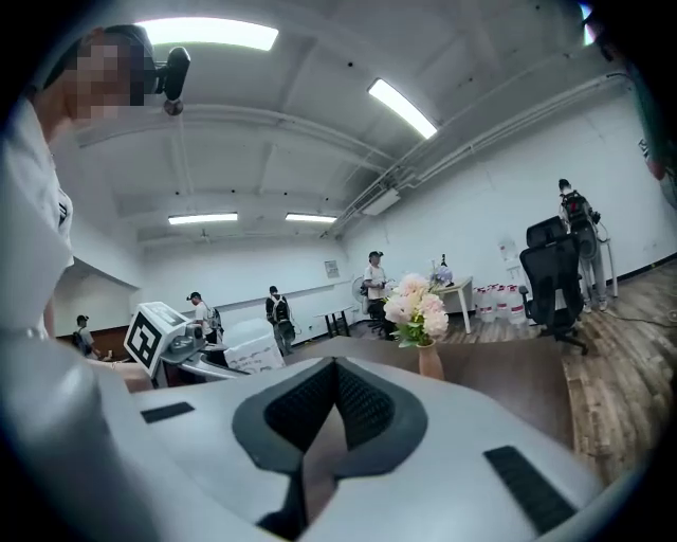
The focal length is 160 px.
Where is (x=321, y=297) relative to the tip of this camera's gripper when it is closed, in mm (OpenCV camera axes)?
(-489, 529, 4171)

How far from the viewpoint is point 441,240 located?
2695 millimetres

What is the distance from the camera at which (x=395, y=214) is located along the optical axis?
3455 millimetres

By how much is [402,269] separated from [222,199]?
3.972m

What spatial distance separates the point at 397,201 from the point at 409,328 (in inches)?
147.85

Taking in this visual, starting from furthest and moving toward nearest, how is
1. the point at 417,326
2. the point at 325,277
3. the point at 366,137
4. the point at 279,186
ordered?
1. the point at 325,277
2. the point at 279,186
3. the point at 366,137
4. the point at 417,326

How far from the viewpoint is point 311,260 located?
14.104 ft

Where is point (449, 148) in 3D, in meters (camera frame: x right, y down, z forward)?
(1.972, -2.300, 2.078)

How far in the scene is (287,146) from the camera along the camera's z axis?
1839mm

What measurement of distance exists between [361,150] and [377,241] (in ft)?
7.075

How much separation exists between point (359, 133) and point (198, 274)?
13.322 feet

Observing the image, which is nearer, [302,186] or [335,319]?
[302,186]

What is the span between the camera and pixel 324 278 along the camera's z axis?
4.421 meters

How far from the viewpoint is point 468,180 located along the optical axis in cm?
208.5

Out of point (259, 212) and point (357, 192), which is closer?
point (259, 212)

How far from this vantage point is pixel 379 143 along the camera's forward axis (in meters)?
2.318

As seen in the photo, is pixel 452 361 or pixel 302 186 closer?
pixel 452 361

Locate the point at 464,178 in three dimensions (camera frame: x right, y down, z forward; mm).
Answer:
(2209, -1730, 2121)

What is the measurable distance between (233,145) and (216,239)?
2.144 metres

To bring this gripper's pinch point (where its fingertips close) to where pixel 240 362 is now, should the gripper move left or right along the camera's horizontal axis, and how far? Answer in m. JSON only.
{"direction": "left", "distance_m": 0.121}

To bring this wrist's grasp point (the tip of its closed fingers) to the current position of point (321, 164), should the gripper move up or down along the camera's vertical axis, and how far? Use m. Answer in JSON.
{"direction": "up", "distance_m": 2.047}

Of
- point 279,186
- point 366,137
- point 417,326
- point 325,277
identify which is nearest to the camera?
point 417,326

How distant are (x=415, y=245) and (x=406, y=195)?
1.121 meters

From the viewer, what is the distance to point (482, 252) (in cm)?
212.1

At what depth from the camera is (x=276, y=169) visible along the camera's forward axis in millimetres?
2322

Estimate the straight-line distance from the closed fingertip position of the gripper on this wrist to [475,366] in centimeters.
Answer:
47.4

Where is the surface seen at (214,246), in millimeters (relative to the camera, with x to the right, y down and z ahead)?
(-2775, -676, 2986)
